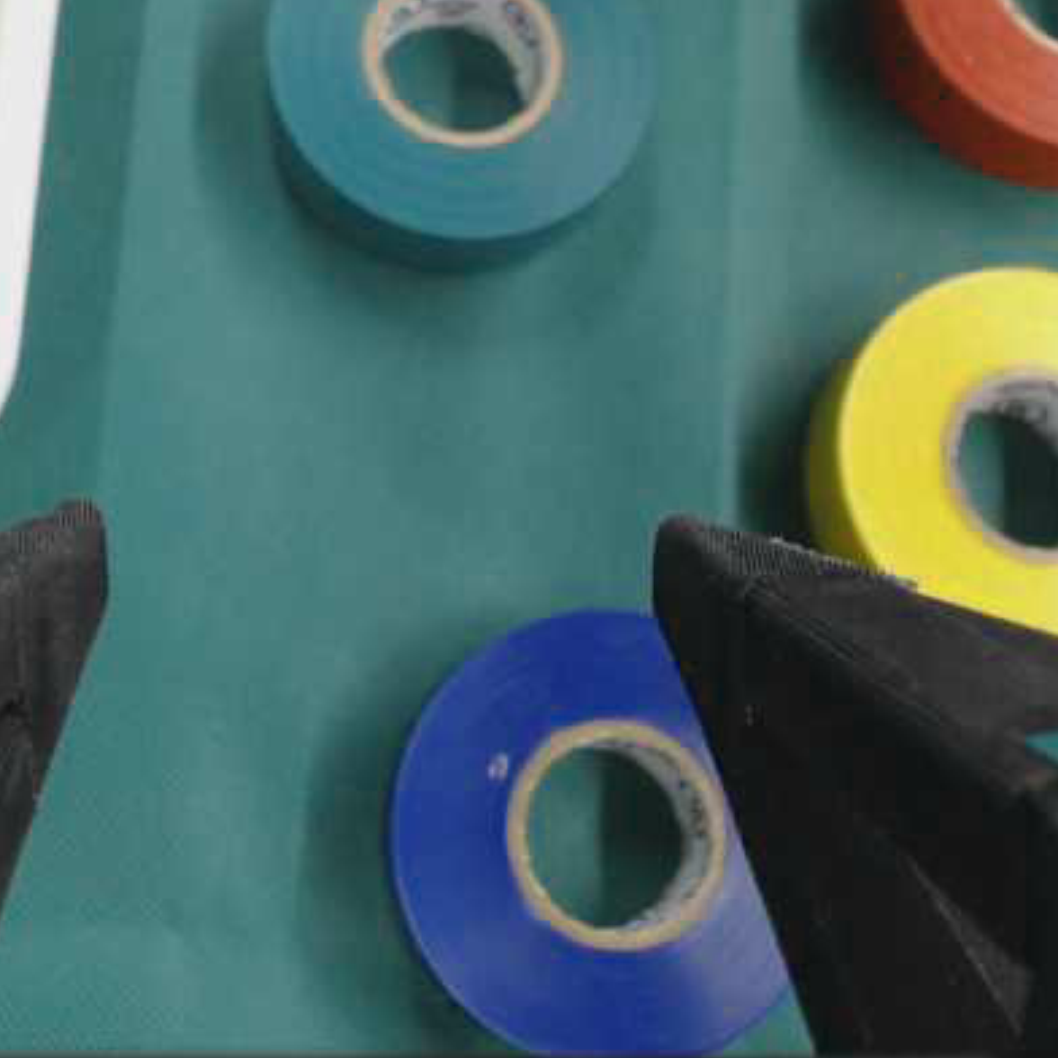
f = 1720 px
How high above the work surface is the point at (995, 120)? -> 16 mm
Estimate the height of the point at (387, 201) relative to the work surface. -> 16 mm
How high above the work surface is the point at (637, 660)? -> 18 mm
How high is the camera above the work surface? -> 298 mm
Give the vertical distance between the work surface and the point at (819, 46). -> 0 mm
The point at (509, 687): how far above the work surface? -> 17 mm
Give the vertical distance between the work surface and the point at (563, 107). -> 17 mm
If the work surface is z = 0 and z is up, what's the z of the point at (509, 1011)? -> 18 mm
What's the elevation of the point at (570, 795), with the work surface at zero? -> 0 mm
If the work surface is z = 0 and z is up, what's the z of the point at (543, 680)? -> 18 mm
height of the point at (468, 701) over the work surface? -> 17 mm
